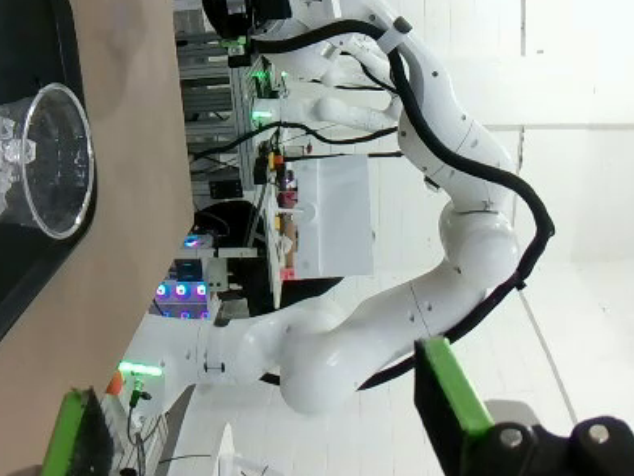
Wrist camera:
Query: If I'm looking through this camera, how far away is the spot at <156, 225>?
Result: 82.3 cm
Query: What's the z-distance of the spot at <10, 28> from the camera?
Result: 41.6 cm
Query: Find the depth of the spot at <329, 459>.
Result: 301.3 cm
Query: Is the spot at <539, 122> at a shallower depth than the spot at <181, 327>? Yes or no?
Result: No
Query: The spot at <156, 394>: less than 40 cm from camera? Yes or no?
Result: No
